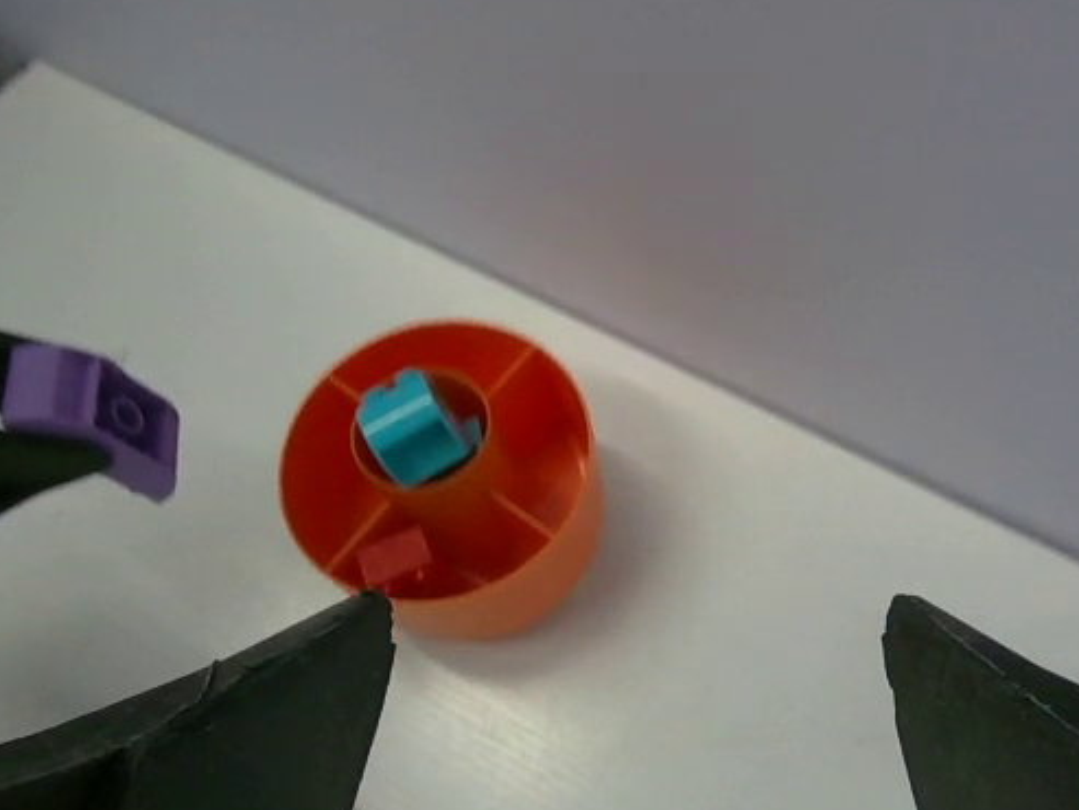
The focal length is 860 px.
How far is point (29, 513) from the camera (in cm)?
50.2
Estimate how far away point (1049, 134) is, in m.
0.277
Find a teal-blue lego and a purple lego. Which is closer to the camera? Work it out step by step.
Teal-blue lego: pixel (416, 443), depth ≈ 35.4 cm
Purple lego: pixel (66, 390), depth ≈ 28.5 cm
Depths: 28.5 < 35.4
Closer to the camera: purple lego
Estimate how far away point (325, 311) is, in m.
0.552
